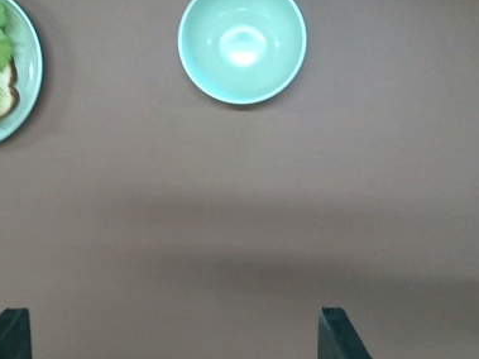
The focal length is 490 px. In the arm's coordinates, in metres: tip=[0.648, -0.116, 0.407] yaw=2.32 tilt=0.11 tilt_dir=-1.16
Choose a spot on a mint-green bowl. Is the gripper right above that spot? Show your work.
Mint-green bowl: at (242, 39)
Where the gripper would land: (235, 167)
Error right in the image ≈ 0.011 m
Error up in the image ≈ 0.147 m
Image right, in the arm's axes = (cos(yaw), sin(yaw)) = (cos(2.32), sin(2.32)) = (-0.681, 0.732)
Image up, in the arm's axes = (-sin(yaw), cos(yaw)) = (-0.732, -0.681)
Move = error right · image right + error up · image up = 0.011 · (-0.681, 0.732) + 0.147 · (-0.732, -0.681) = (-0.115, -0.092) m
Goal = tip + move = (0.648, -0.116) + (-0.115, -0.092) = (0.533, -0.208) m
Distance to move = √((-0.115)² + (-0.092)²) = 0.147 m
Lined up (within 0.02 m)? 0.147 ≥ 0.02, so no
